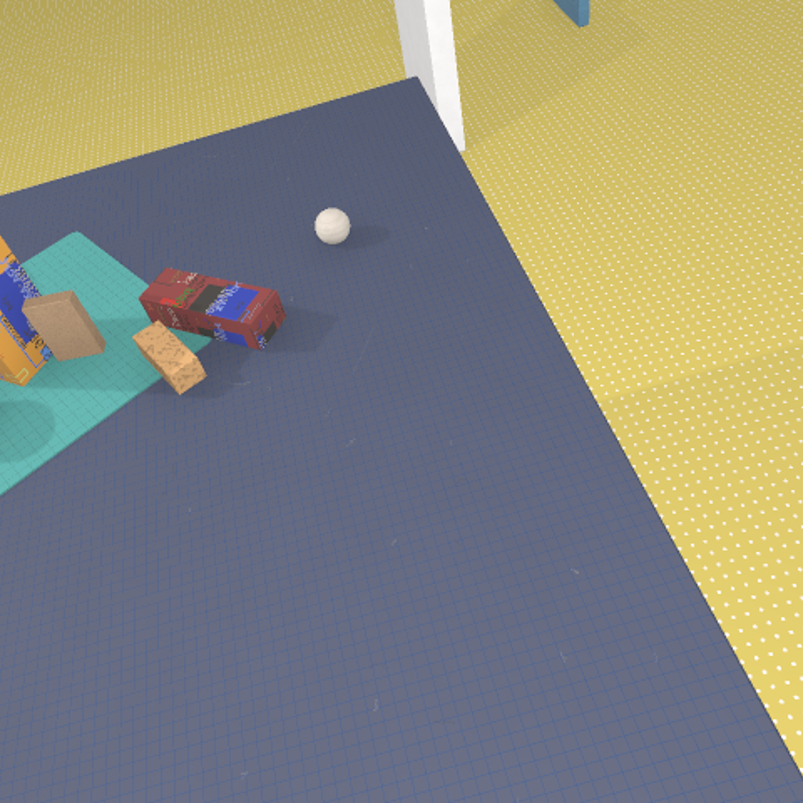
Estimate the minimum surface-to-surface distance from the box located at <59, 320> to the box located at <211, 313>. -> 4.5 cm.
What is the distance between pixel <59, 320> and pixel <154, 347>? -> 8.9 cm.
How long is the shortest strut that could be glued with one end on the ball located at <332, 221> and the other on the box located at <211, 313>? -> 9.3 cm.
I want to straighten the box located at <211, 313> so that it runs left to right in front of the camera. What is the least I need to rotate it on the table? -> 25 degrees.
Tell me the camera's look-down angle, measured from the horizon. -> 49 degrees.
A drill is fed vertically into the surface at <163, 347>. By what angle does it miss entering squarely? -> 0 degrees.
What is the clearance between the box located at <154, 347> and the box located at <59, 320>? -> 4.1 cm.
